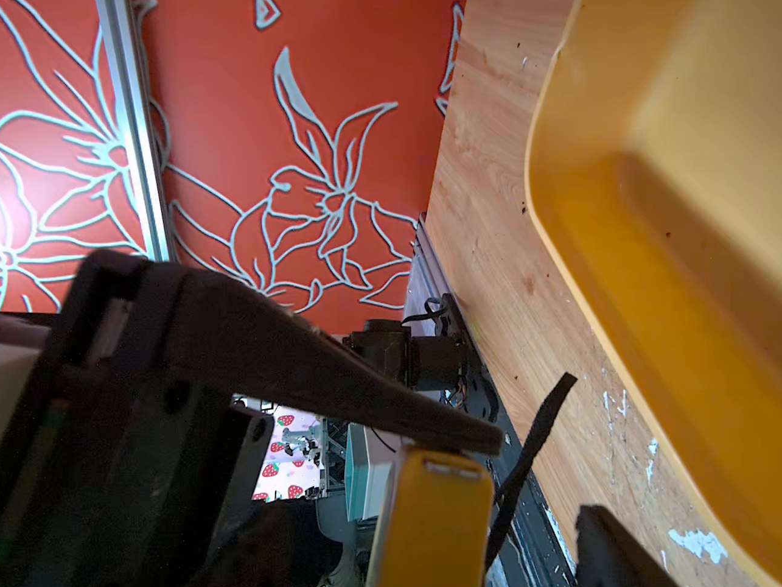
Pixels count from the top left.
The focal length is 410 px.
In the left-right direction, the storage box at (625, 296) is displaced from the claw by 9.0 cm right.
The forward distance from the fingertips along the gripper's axis to the storage box is 11.8 cm.
Distance from the claw tips to the yellow tape measure is estimated at 1.0 cm.
